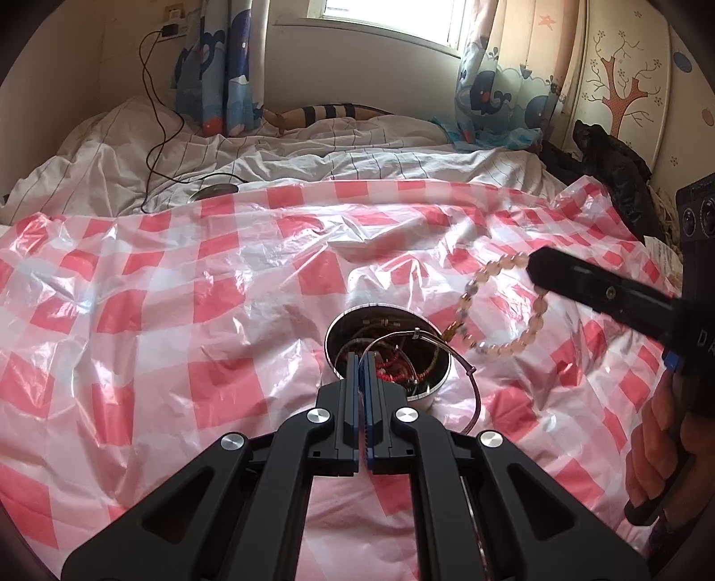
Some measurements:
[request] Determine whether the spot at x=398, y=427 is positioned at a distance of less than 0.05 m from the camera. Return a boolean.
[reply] False
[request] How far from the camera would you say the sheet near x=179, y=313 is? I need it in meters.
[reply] 0.228
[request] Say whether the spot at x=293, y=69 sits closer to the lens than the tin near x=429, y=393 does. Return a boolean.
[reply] False
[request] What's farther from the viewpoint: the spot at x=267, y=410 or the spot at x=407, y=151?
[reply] spot at x=407, y=151
